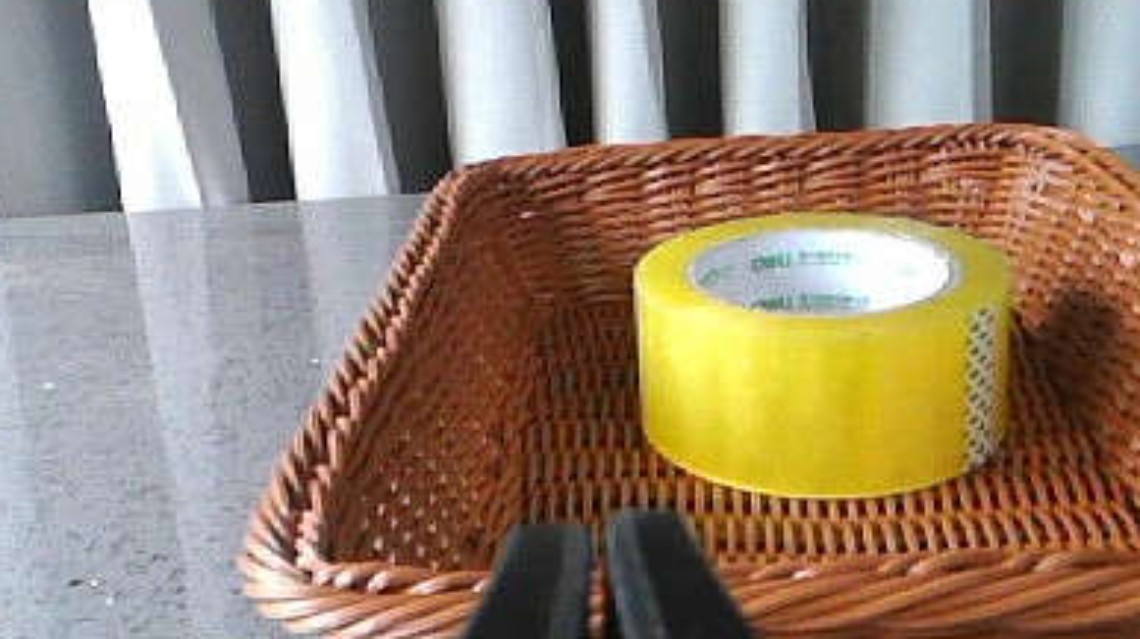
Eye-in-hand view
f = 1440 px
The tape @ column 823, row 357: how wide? ~10.4cm
